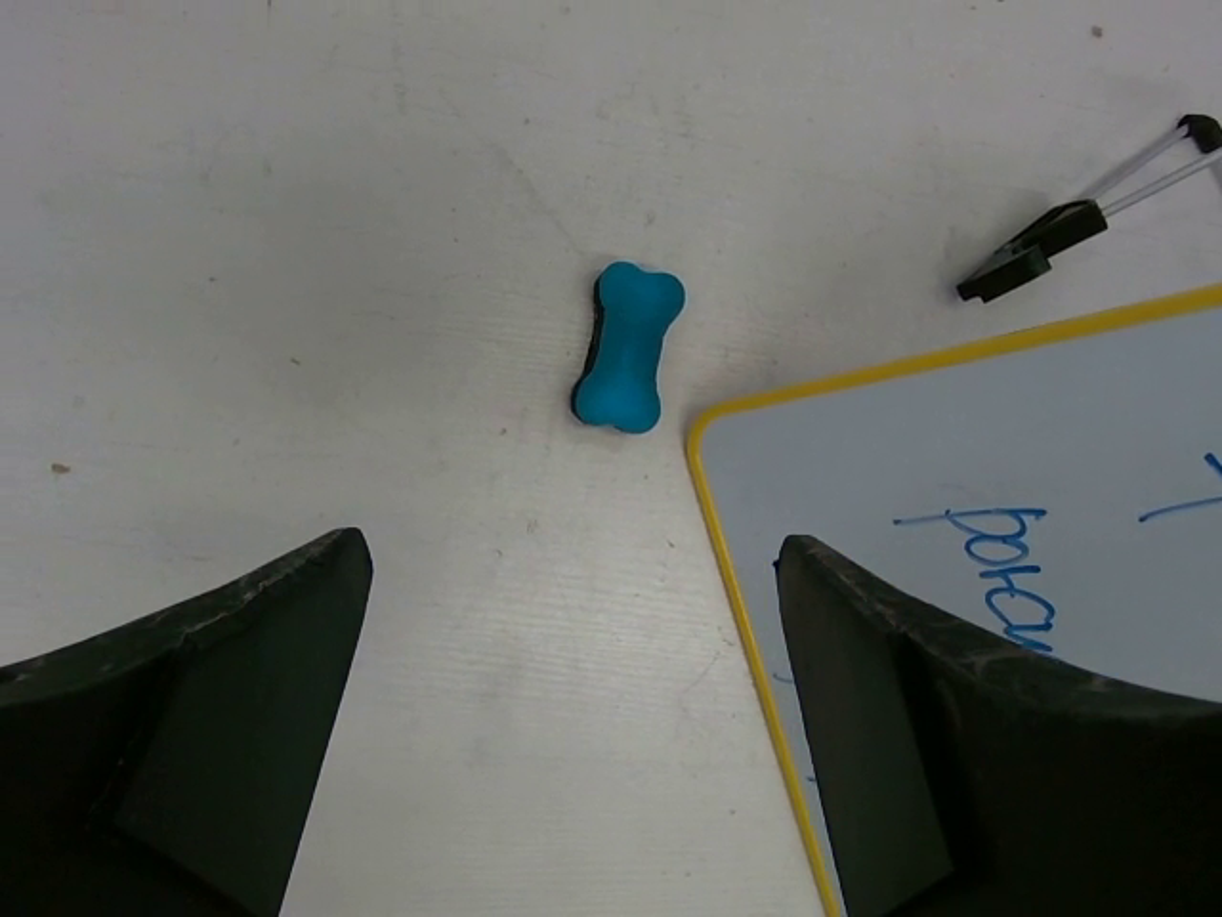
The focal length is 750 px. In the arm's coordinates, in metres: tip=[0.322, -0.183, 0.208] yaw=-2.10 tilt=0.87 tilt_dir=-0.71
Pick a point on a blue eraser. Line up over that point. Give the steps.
Blue eraser: at (638, 304)
Where the gripper would land: (501, 489)
Error right in the image ≈ 0.057 m
Error up in the image ≈ 0.080 m
Image right, in the arm's axes = (cos(yaw), sin(yaw)) = (cos(-2.10), sin(-2.10)) = (-0.505, -0.863)
Image up, in the arm's axes = (-sin(yaw), cos(yaw)) = (0.863, -0.505)
Move = error right * image right + error up * image up = 0.057 * (-0.505, -0.863) + 0.080 * (0.863, -0.505) = (0.040, -0.090) m
Target = tip + move = (0.322, -0.183) + (0.040, -0.090) = (0.362, -0.273) m
Length of the move = sqrt(0.040^2 + (-0.090)^2) = 0.098 m
Lined up before the move (within 0.02 m)? 0.098 >= 0.02, so no
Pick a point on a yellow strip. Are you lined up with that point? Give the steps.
Yellow strip: at (1198, 300)
Where the gripper would land: (501, 489)
Error right in the image ≈ 0.172 m
Error up in the image ≈ 0.059 m
Image right, in the arm's axes = (cos(yaw), sin(yaw)) = (cos(-2.10), sin(-2.10)) = (-0.505, -0.863)
Image up, in the arm's axes = (-sin(yaw), cos(yaw)) = (0.863, -0.505)
Move = error right * image right + error up * image up = 0.172 * (-0.505, -0.863) + 0.059 * (0.863, -0.505) = (-0.036, -0.178) m
Target = tip + move = (0.322, -0.183) + (-0.036, -0.178) = (0.286, -0.361) m
Length of the move = sqrt((-0.036)^2 + (-0.178)^2) = 0.182 m
Lined up (within 0.02 m)? 0.182 >= 0.02, so no
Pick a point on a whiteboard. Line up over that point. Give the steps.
Whiteboard: at (1024, 478)
Where the gripper would land: (501, 489)
Error right in the image ≈ 0.160 m
Error up in the image ≈ 0.009 m
Image right, in the arm's axes = (cos(yaw), sin(yaw)) = (cos(-2.10), sin(-2.10)) = (-0.505, -0.863)
Image up, in the arm's axes = (-sin(yaw), cos(yaw)) = (0.863, -0.505)
Move = error right * image right + error up * image up = 0.160 * (-0.505, -0.863) + 0.009 * (0.863, -0.505) = (-0.073, -0.143) m
Target = tip + move = (0.322, -0.183) + (-0.073, -0.143) = (0.249, -0.326) m
Length of the move = sqrt((-0.073)^2 + (-0.143)^2) = 0.161 m
Lined up before the move (within 0.02 m)? 0.161 >= 0.02, so no
